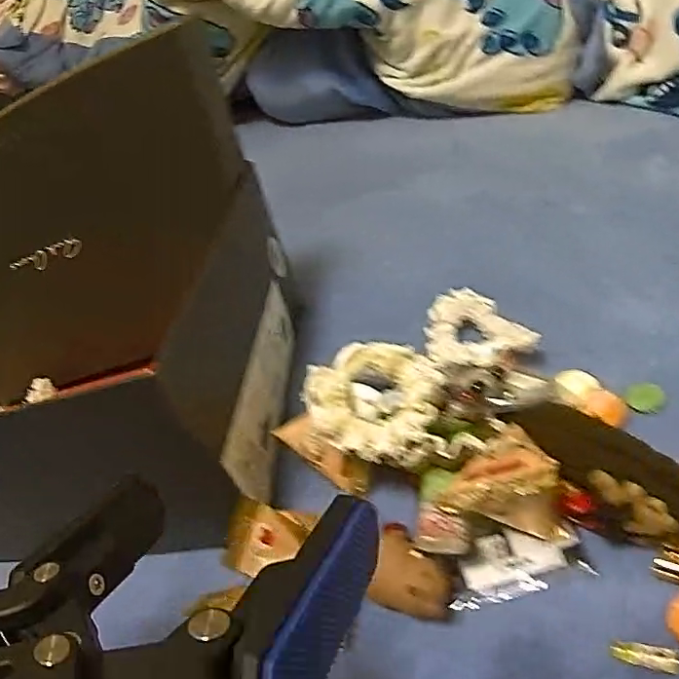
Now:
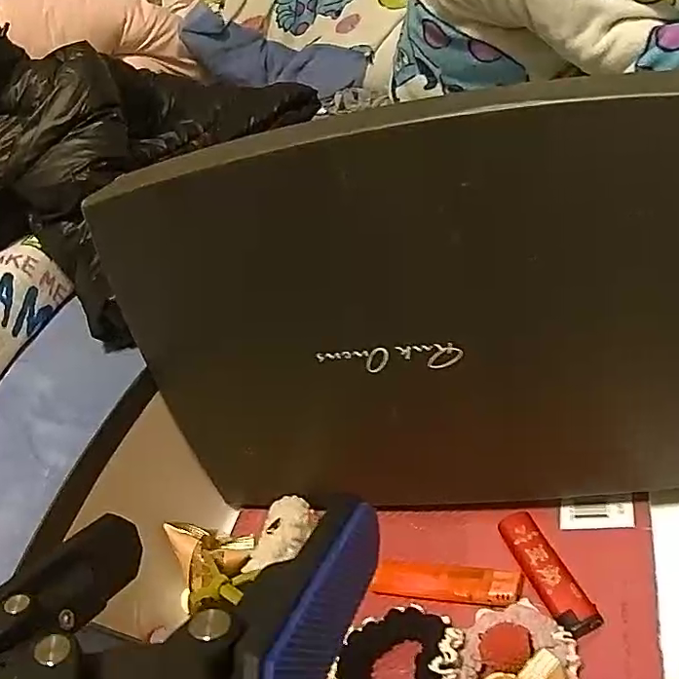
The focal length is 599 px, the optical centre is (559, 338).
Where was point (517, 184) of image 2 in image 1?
[75, 123]
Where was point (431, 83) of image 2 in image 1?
hidden
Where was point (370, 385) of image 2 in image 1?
[42, 279]
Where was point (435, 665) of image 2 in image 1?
hidden
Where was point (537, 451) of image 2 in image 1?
[148, 308]
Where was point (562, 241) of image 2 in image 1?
[106, 151]
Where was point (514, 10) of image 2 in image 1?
out of view
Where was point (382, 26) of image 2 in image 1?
hidden
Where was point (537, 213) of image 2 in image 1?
[88, 138]
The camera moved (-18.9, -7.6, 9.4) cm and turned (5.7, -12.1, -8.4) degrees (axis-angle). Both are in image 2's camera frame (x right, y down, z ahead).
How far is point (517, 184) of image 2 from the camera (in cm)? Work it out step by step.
In image 1: (75, 123)
Lens distortion: too large to triangulate
Depth ≈ 21.7 cm
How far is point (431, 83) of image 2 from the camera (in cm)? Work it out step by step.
In image 1: hidden, so can't triangulate
Depth ≈ 66.0 cm
